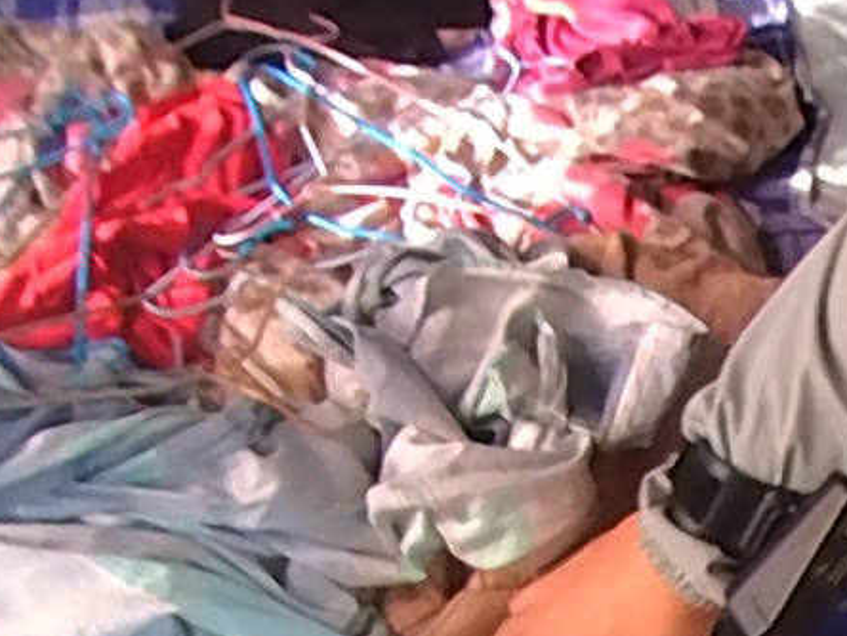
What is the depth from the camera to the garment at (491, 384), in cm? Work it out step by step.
Edge pixels: (288, 322), (701, 325)
Real span across the line of sight ~ 22.9 cm
Span in pixels = sqrt((701 - 288)**2 + (325 - 322)**2) = 413 px
Focal length ~ 1090 px
Depth = focal length * real span / span in pixels = 1090 * 22.9 / 413 = 60.4 cm
